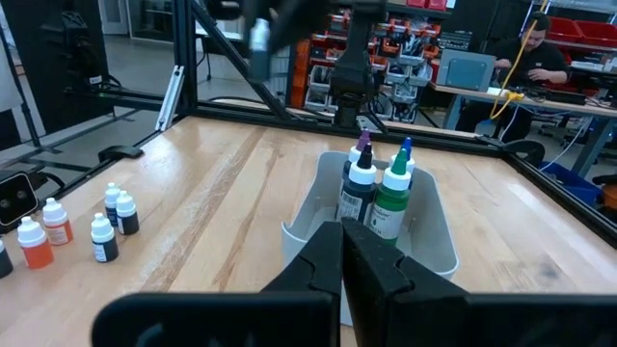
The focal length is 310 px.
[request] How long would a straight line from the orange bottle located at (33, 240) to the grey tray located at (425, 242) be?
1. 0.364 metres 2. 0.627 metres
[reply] 1
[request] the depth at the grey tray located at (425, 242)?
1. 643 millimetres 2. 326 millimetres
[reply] 2
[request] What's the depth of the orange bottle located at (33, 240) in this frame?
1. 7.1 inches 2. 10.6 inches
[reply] 2
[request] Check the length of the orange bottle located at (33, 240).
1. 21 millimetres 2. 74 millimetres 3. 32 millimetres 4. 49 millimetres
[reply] 4
